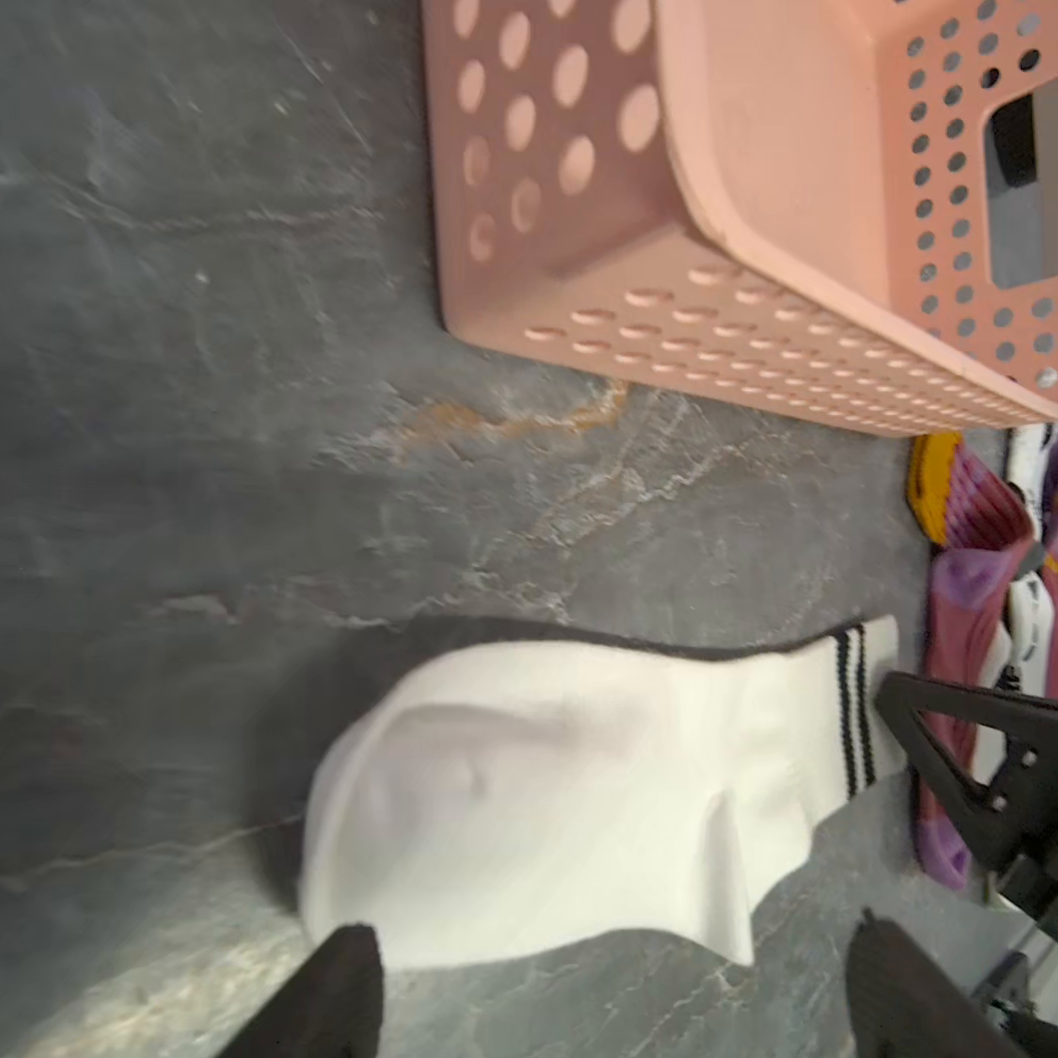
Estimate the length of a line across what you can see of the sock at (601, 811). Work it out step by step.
True size ~ 7.7 cm
Opposite edges: (590, 645), (609, 930)
Size in pixels = sqrt((609 - 590)**2 + (930 - 645)**2) = 286 px
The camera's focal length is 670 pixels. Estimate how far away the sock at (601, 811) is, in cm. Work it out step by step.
Depth = focal length * true size / size in pixels = 670 * 7.7 / 286 = 18.0 cm
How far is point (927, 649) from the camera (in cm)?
38.5
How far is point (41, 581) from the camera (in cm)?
10.8
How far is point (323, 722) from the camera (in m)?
0.14
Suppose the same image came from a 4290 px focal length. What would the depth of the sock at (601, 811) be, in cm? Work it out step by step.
Depth = focal length * true size / size in pixels = 4290 * 7.7 / 286 = 115.5 cm
